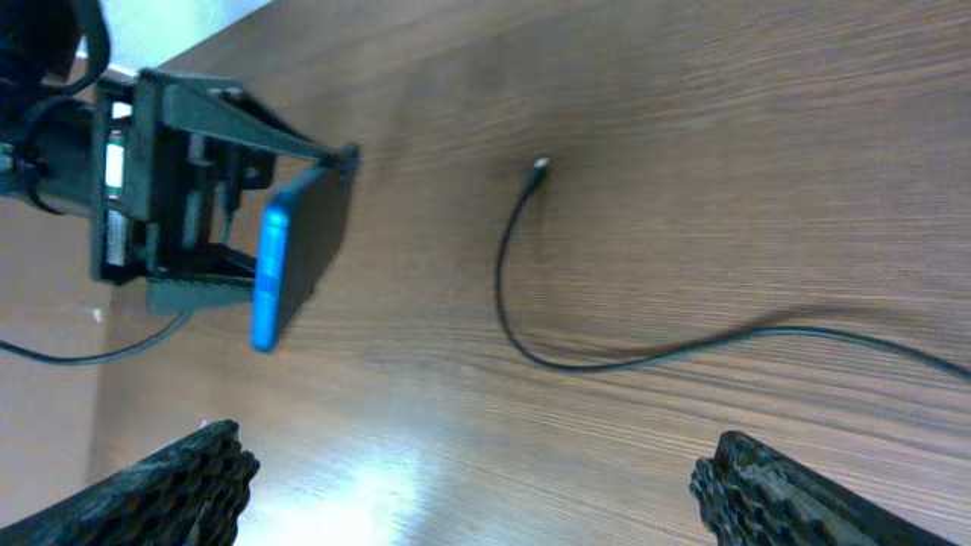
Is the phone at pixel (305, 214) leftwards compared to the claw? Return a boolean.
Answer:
true
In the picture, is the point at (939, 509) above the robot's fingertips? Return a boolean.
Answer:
false
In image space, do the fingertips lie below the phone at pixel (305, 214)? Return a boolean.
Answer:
true
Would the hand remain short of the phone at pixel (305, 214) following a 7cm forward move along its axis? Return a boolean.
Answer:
true
